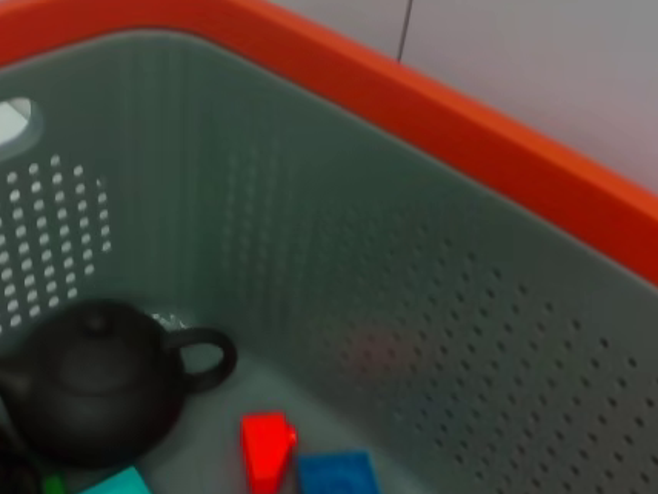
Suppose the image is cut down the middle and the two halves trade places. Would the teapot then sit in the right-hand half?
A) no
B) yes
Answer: B
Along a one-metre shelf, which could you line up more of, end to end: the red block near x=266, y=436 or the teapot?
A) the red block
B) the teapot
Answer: A
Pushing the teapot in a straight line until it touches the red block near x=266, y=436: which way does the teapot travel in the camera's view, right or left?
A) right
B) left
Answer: A
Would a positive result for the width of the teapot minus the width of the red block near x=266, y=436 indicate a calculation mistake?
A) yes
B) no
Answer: B
